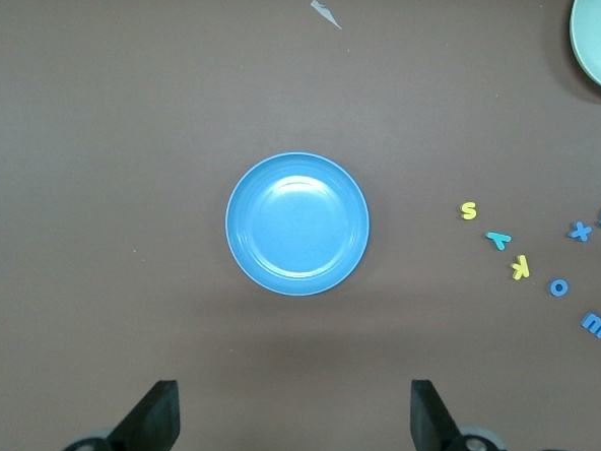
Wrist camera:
[request] Looking at the wrist camera feed, what's the up/down separation between the blue plate at <298, 223> and the gripper's pointing line?
A) down 50 millimetres B) up 50 millimetres
[reply] B) up 50 millimetres
[request] What's the depth to the blue plate at <298, 223>?
A) 1001 millimetres B) 560 millimetres
[reply] B) 560 millimetres
